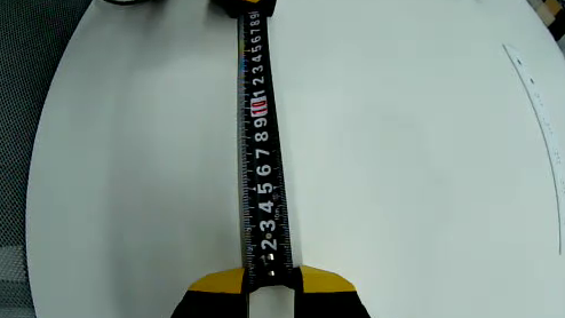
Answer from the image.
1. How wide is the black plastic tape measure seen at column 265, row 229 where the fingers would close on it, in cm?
2.3 cm
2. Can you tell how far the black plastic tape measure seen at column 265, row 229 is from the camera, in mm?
115 mm
